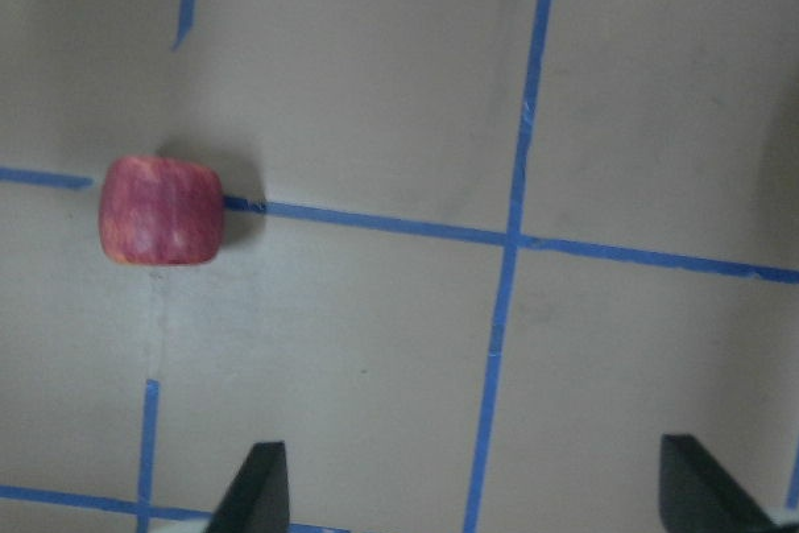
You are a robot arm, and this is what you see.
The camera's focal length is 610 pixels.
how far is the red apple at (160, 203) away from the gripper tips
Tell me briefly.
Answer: Looks like 0.283 meters.
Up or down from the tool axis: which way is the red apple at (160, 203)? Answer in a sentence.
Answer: It's up in the gripper's frame.
